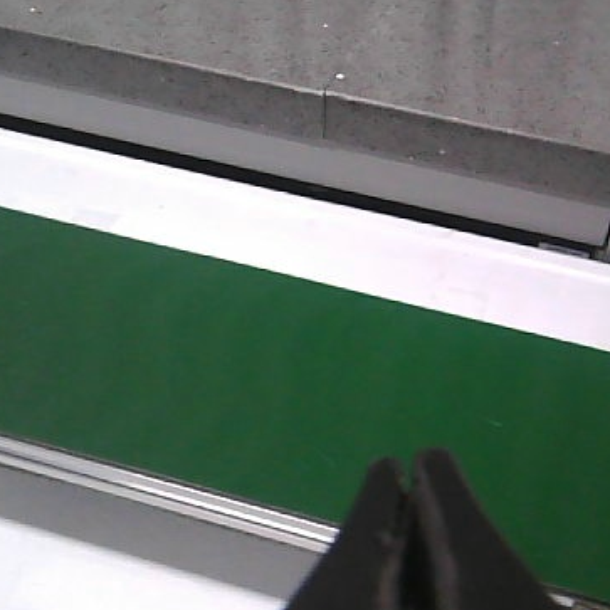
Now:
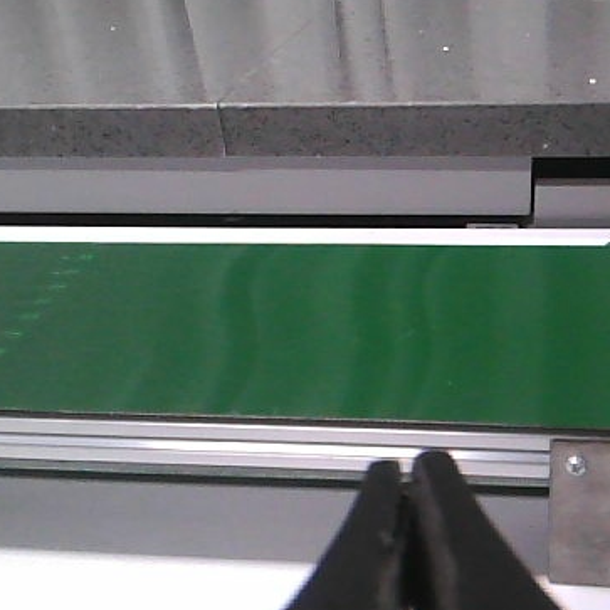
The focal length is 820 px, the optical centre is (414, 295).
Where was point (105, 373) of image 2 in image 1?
[200, 431]
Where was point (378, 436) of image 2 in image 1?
hidden
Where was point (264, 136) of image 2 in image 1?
[362, 130]
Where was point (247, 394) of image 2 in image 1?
[320, 485]
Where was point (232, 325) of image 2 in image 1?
[313, 392]
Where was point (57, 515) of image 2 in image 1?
[142, 517]
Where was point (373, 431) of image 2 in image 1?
hidden
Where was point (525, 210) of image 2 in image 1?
[599, 241]
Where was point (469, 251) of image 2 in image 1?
[538, 340]
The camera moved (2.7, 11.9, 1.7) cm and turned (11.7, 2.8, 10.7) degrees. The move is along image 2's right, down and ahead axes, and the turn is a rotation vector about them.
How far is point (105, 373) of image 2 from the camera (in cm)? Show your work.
In image 1: (200, 431)
Lens distortion: small
With the camera's turn undone = (200, 431) rotated by (-11.7, -2.8, -10.7) degrees = (189, 659)
Parallax in y = 659 − 373 = 286 px
Pixels from centre = 659 − 295 = 364 px
Depth = (focal length × move down − pixels from centre × move ahead) / parallax = (820 × 11.9 − 364 × 1.7) / 286 = (9758 − 618.8) / 286 = 9139.2 / 286 = 32.0 cm
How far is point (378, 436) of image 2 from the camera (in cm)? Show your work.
In image 1: hidden, so can't triangulate
Depth ≈ 28.4 cm
